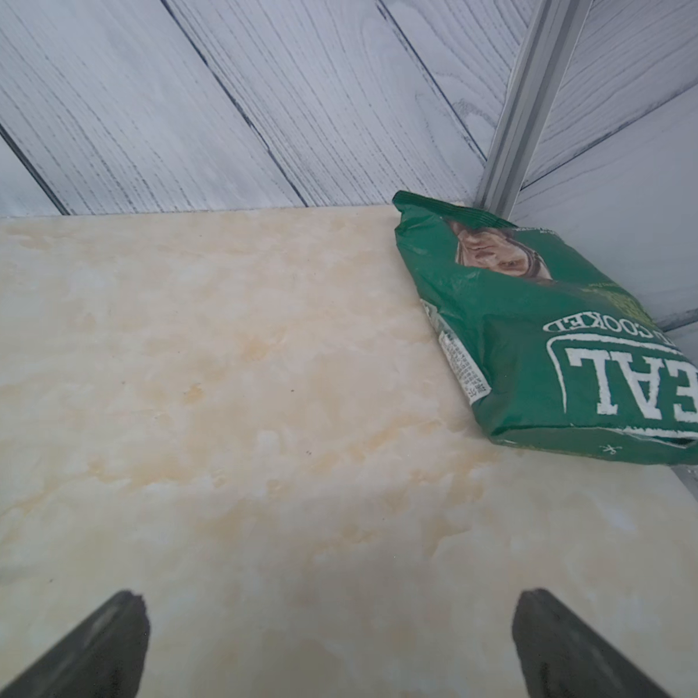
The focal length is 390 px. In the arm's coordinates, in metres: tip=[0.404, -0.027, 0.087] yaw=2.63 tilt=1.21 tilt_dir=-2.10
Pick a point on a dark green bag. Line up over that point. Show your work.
Dark green bag: pixel (563, 339)
Where the gripper would land: (333, 653)
Gap right in the picture ≈ 0.116 m
Gap up in the picture ≈ 0.124 m
Picture right, in the arm's axes = (cos(yaw), sin(yaw)) = (cos(2.63), sin(2.63)) = (-0.872, 0.490)
Picture up, in the arm's axes = (-sin(yaw), cos(yaw)) = (-0.490, -0.872)
Move = gap right × picture right + gap up × picture up = 0.116 × (-0.872, 0.490) + 0.124 × (-0.490, -0.872) = (-0.162, -0.051) m
New position = tip + move = (0.404, -0.027) + (-0.162, -0.051) = (0.242, -0.078) m
Distance to move = √((-0.162)² + (-0.051)²) = 0.170 m
Lined up before the move (within 0.02 m)? 0.170 ≥ 0.02, so no
